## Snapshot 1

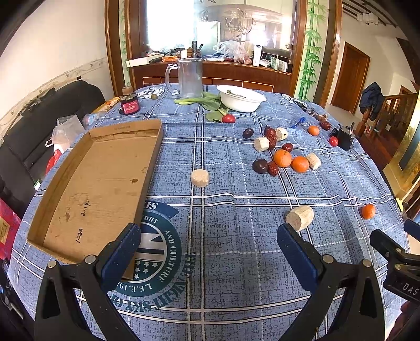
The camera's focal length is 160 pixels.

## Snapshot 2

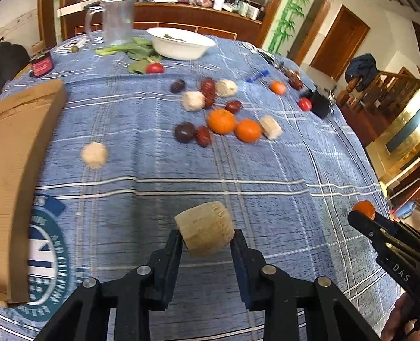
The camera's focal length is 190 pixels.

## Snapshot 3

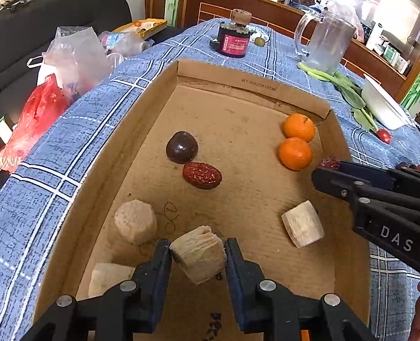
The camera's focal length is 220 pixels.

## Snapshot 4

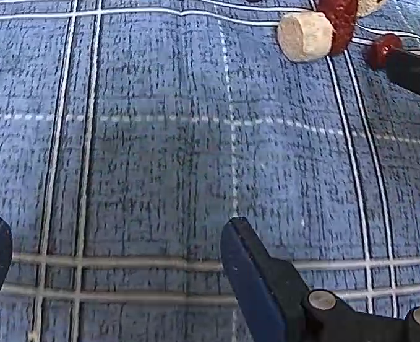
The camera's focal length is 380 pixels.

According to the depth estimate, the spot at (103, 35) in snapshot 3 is 71.6 centimetres from the camera.
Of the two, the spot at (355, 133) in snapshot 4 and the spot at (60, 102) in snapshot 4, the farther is the spot at (355, 133) in snapshot 4.
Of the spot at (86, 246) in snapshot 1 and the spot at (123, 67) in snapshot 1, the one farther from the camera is the spot at (123, 67) in snapshot 1.
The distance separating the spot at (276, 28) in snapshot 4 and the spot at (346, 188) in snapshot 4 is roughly 10.4 centimetres.
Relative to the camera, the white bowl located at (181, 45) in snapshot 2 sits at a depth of 30.2 centimetres.
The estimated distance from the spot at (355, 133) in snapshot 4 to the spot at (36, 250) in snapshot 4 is 17.3 centimetres.
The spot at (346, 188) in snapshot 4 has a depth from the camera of 18.8 centimetres.
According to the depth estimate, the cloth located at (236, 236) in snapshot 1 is 18.5 centimetres from the camera.
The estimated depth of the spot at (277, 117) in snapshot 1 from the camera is 44.0 centimetres.
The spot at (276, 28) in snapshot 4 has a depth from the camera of 22.0 centimetres.
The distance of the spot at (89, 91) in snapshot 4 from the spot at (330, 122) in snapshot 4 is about 13.0 centimetres.
